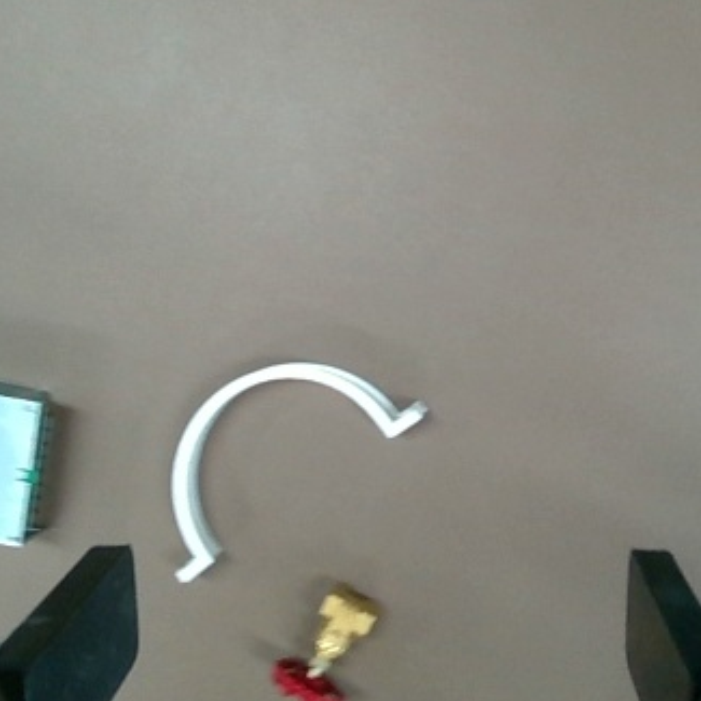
**Question:** Distance of the small red-handled valve at column 322, row 654 from the gripper fingertips?
1. 430 millimeters 2. 292 millimeters 3. 634 millimeters
**Answer:** 1

